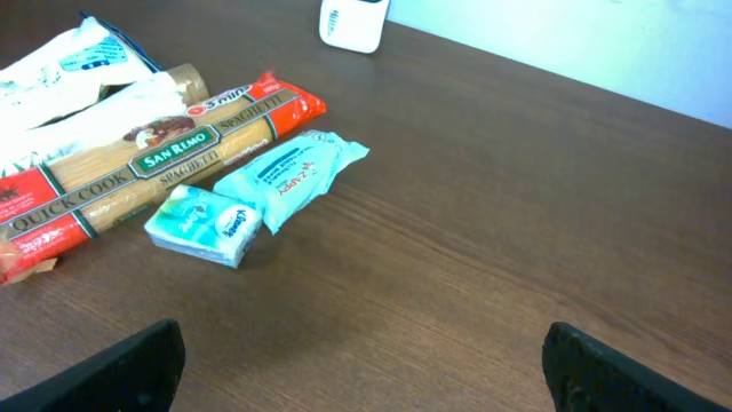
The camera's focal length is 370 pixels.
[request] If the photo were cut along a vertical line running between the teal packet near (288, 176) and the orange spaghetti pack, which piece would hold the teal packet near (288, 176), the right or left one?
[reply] right
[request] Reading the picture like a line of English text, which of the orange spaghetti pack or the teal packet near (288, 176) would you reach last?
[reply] the teal packet
